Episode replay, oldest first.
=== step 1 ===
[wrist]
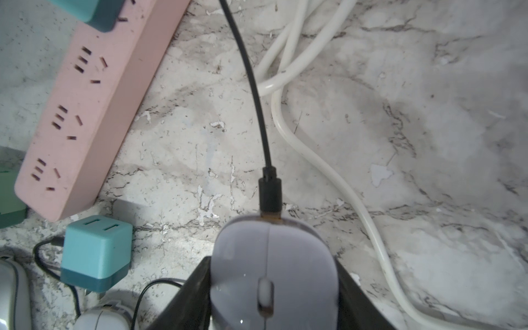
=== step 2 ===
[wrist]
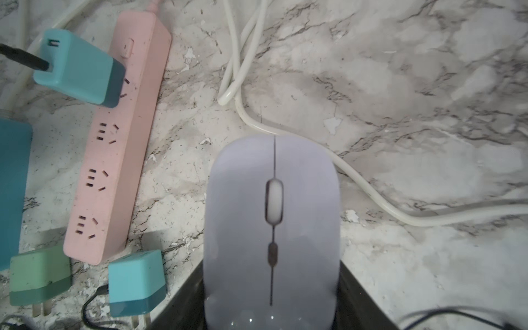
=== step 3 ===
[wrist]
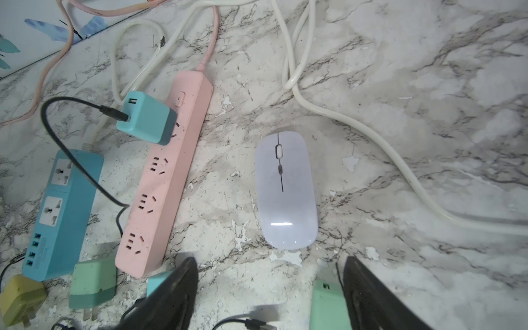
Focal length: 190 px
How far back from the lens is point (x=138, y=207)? 21.1 centimetres.
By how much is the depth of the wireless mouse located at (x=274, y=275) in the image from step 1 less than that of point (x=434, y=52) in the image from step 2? 9.4 centimetres.
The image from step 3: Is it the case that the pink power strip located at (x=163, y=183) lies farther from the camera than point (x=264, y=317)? Yep.
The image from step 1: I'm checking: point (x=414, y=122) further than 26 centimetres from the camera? Nope.
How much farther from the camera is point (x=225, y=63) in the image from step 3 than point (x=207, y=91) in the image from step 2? 6.1 centimetres.
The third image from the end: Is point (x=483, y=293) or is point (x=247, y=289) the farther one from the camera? Point (x=483, y=293).
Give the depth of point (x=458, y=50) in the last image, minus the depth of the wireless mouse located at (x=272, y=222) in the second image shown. 11.3 centimetres.
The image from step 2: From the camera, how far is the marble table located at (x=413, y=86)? 16.6 centimetres.
